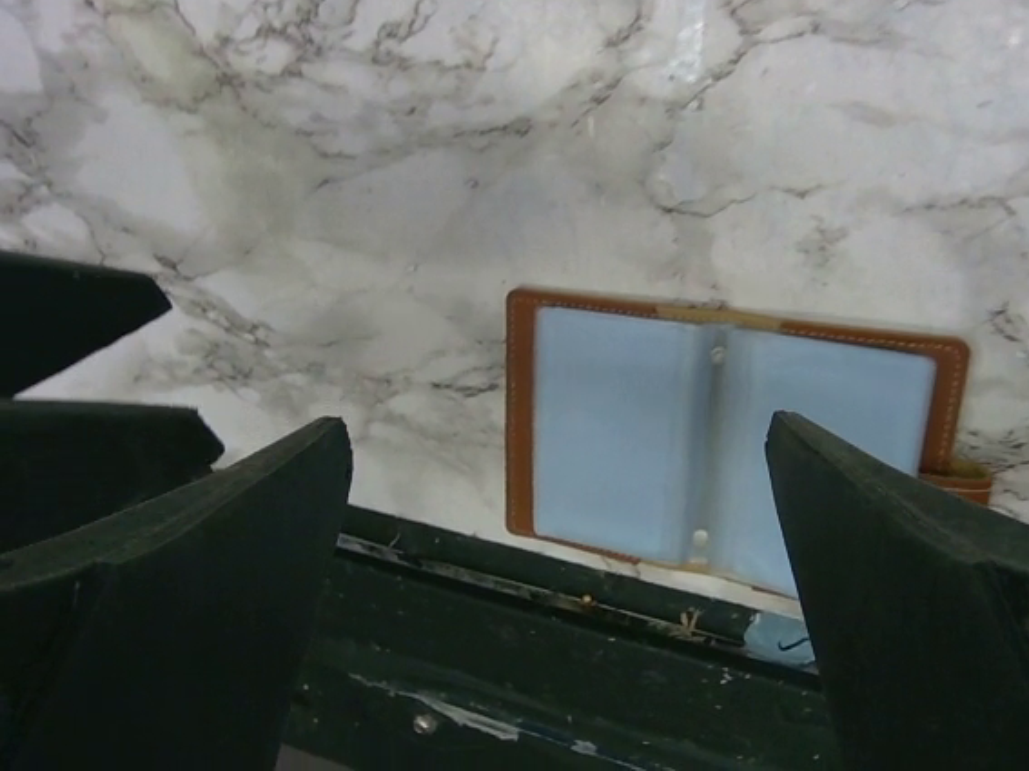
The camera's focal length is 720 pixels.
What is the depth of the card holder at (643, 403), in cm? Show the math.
True span ≈ 9.8 cm
Edge pixels: (726, 575), (759, 314)
Span in pixels = sqrt((759 - 726)^2 + (575 - 314)^2) = 263 px
Depth = focal length * true span / span in pixels = 720 * 9.8 / 263 = 26.8 cm
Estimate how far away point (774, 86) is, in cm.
22.3
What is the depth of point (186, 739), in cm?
8.6
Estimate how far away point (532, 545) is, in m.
0.299
